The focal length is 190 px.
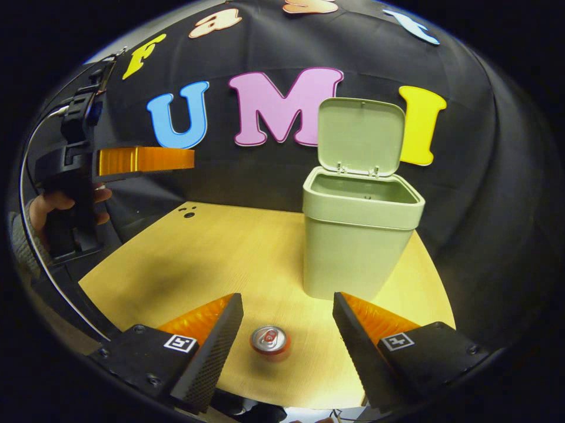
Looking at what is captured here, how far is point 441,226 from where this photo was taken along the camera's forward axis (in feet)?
1.892

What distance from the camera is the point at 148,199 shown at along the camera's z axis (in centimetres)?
84.6

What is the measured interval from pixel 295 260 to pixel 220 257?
21.4cm

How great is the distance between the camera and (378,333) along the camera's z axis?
7.4 centimetres

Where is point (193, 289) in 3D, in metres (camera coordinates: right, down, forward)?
(-0.220, 0.215, 0.392)

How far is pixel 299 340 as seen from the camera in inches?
10.55

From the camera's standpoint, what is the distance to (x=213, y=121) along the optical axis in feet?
1.865

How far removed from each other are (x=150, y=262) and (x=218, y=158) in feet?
1.600

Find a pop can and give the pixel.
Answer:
[269, 341]

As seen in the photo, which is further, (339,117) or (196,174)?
(196,174)

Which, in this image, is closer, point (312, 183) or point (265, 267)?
point (312, 183)

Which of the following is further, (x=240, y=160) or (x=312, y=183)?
(x=240, y=160)

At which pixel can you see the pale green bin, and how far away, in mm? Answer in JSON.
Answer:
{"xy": [356, 235], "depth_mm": 267}

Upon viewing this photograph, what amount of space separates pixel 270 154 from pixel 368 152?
338mm

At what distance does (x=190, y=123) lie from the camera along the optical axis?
0.564 metres

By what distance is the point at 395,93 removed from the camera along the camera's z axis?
368 mm

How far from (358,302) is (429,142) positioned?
59.5 centimetres

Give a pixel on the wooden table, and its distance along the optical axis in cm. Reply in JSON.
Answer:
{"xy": [192, 258], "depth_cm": 50.5}

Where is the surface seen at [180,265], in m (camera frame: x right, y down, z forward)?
(-0.296, 0.176, 0.476)

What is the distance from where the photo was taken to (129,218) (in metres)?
0.809
